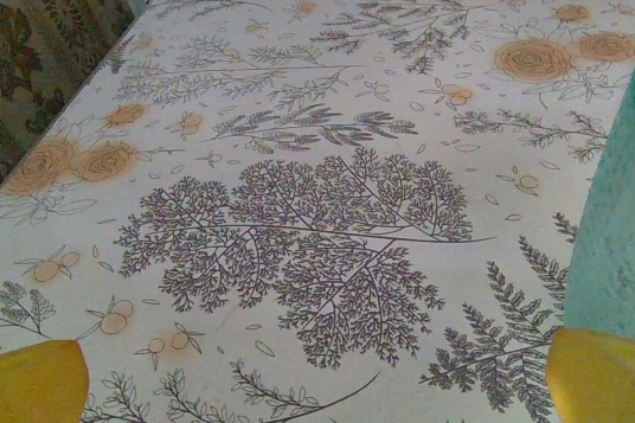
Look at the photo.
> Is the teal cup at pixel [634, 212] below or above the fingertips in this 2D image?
above
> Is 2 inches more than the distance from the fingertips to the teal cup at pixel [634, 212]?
nope
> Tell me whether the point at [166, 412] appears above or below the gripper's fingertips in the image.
below
